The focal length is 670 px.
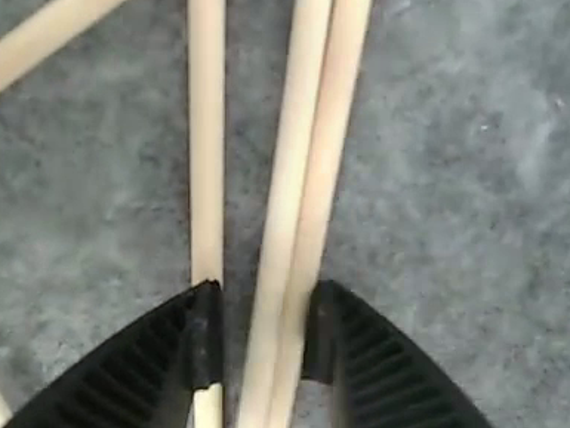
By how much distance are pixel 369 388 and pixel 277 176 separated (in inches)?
1.70

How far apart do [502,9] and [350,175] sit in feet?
0.139

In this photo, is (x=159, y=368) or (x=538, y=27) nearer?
(x=159, y=368)

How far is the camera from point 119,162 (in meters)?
0.126

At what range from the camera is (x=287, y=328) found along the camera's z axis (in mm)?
141

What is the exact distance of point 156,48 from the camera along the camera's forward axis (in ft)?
0.391

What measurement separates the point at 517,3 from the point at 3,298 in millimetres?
115

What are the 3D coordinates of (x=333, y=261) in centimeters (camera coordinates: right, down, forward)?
(1.0, 1.0, 14.1)

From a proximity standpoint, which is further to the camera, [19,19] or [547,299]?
[547,299]

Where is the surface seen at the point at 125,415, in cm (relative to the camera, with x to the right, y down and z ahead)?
(-2.3, 2.9, 9.7)

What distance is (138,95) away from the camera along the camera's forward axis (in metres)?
0.122

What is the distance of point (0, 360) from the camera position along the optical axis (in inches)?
5.45

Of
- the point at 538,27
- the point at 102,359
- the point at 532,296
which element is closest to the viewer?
the point at 102,359

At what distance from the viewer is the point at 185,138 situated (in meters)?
0.126

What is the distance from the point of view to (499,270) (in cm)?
14.8

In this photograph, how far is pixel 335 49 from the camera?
0.119 metres

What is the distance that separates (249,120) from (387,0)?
1.32 inches

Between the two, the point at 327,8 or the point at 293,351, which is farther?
the point at 293,351

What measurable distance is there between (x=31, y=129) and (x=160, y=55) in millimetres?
27

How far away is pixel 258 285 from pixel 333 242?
18 millimetres

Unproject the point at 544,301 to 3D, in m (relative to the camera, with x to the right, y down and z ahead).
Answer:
(0.058, 0.020, 0.152)

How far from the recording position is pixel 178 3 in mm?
117

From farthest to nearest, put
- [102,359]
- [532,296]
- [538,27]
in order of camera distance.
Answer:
1. [532,296]
2. [538,27]
3. [102,359]
